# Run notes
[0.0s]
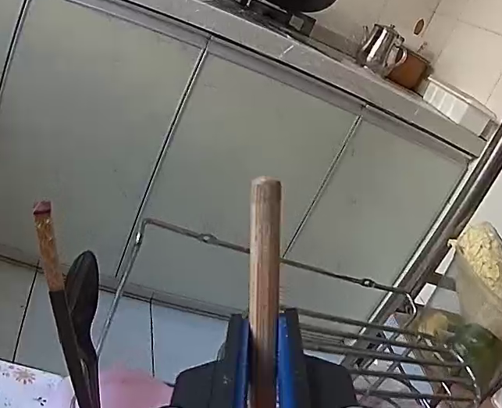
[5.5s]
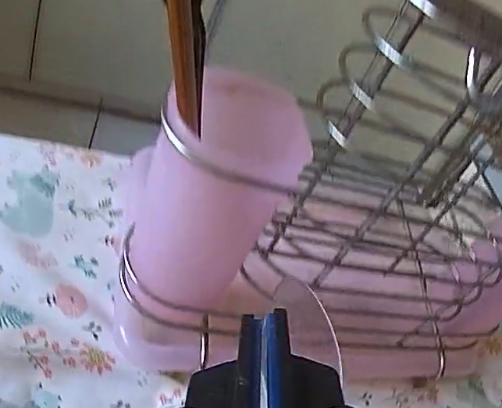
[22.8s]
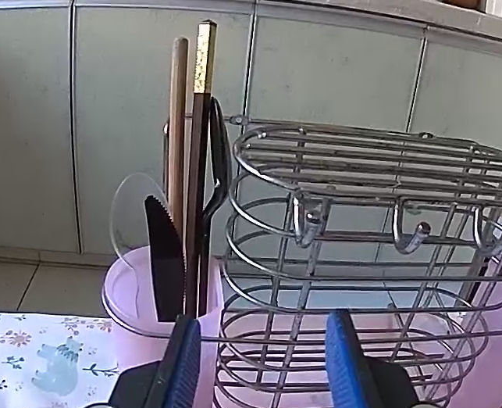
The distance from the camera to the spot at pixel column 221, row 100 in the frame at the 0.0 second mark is 102 cm.
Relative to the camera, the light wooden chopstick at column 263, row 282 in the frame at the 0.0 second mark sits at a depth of 12 cm.
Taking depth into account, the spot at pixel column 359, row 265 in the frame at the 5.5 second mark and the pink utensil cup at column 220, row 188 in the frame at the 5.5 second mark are 19 cm apart.
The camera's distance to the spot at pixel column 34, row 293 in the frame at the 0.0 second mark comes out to 109 cm.
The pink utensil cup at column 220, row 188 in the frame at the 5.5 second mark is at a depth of 18 cm.
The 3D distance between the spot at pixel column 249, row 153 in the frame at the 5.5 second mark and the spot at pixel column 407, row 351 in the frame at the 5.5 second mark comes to 20 cm.
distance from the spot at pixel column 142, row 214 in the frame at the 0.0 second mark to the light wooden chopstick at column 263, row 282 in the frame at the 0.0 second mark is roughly 104 cm
